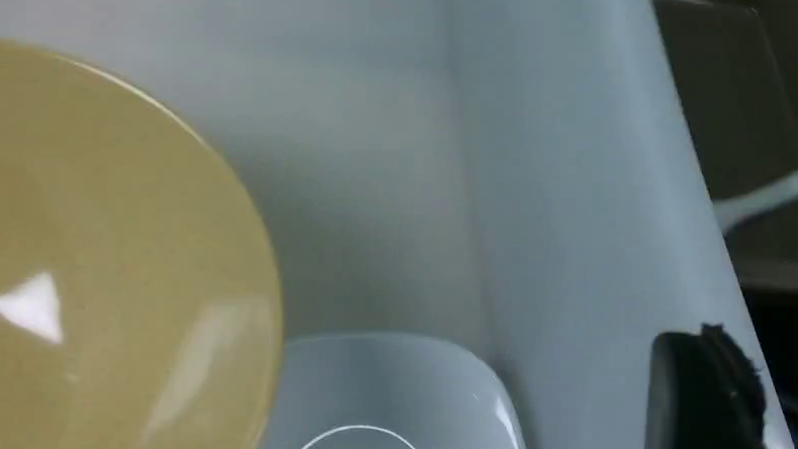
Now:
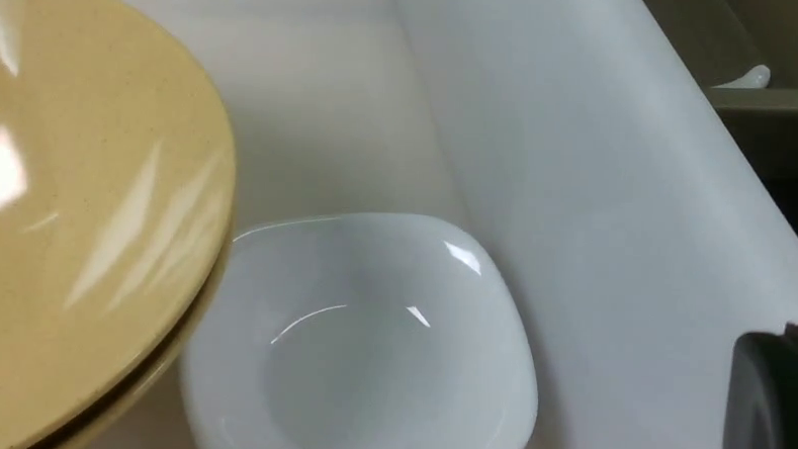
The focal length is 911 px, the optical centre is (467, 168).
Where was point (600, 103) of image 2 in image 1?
[653, 324]
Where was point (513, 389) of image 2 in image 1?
out of view
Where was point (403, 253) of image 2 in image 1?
[428, 385]
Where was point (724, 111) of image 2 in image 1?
[769, 289]
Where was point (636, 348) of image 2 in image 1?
out of view
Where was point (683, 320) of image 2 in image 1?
out of view
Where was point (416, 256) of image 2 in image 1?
[440, 390]
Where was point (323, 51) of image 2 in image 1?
[374, 105]
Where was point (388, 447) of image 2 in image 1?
out of view
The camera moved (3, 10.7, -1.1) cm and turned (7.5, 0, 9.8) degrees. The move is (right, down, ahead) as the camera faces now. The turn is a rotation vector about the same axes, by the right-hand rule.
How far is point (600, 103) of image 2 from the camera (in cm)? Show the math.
Match in image 1: (653, 324)
Lens distortion: small
Without the rotation = (653, 324) rotated by (-7.5, 0, -9.8) degrees = (693, 414)
Shift in y = 414 - 103 = 311 px
Pixels from centre = 414 - 168 = 246 px
Depth = (focal length * move down - pixels from centre * move ahead) / shift = (911 * 10.7 - 246 * (-1.1)) / 311 = (9747.7 - (-270.6)) / 311 = 10018.3 / 311 = 32.2 cm
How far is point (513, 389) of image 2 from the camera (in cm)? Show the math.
Match in image 1: out of view, so can't triangulate
Estimated depth: about 34.0 cm
